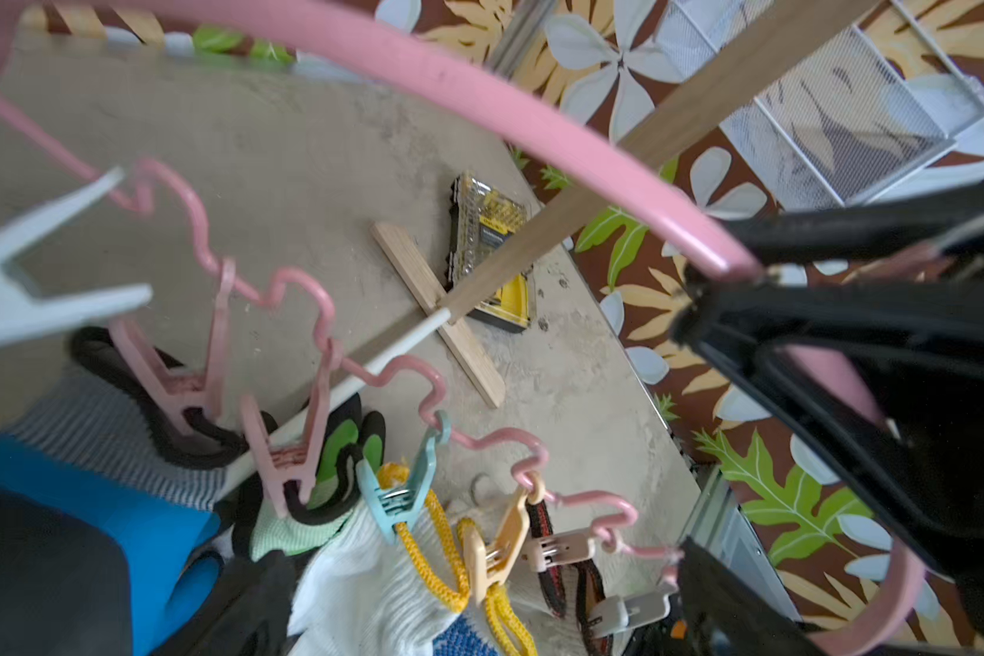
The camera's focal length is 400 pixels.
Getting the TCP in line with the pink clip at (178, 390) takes 11.9 centimetres left and 0.6 centimetres up.
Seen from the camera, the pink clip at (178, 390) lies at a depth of 15.0 centimetres.
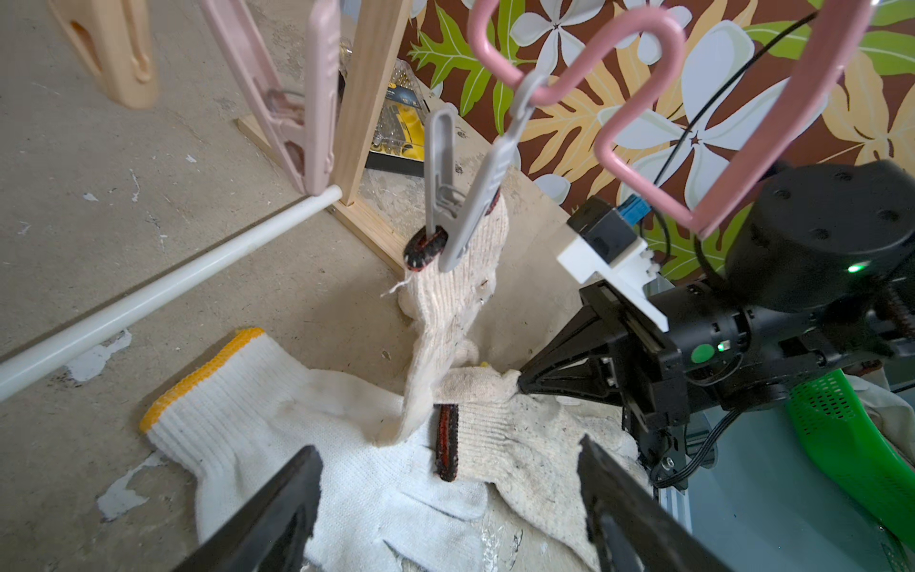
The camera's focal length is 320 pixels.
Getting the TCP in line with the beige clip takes 7.8 centimetres left and 10.3 centimetres up.
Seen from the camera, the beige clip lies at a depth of 7.1 centimetres.
